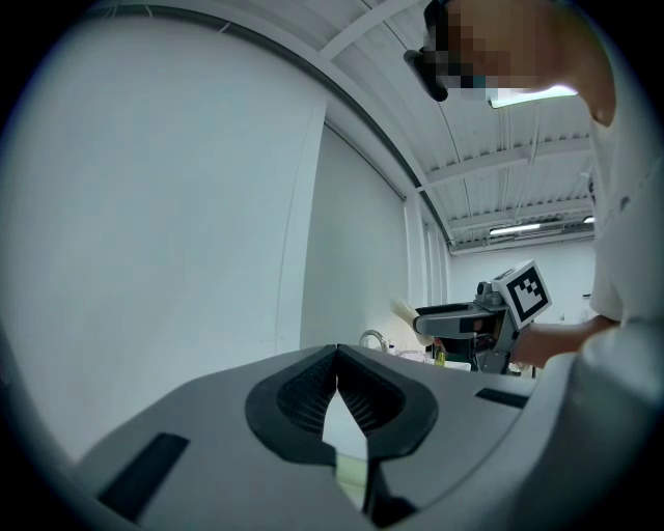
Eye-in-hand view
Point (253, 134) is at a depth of 473mm.
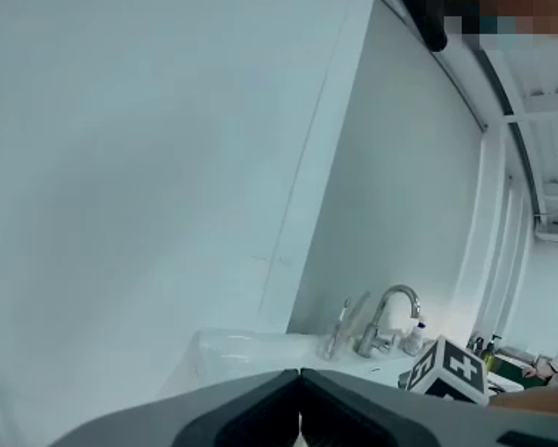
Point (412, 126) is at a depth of 1020mm.
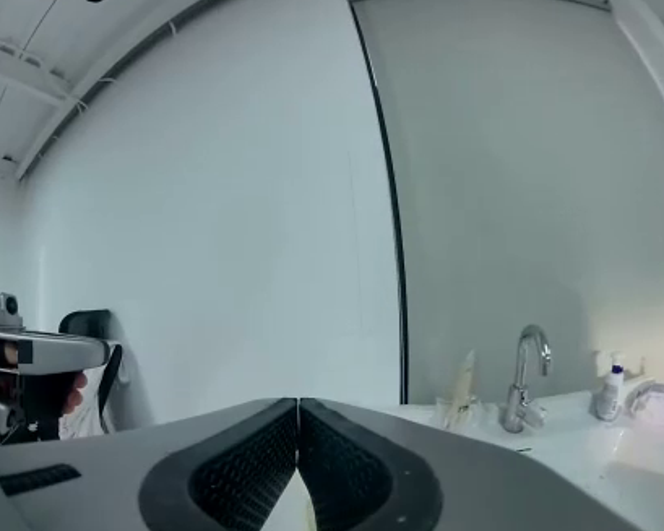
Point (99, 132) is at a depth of 1101mm.
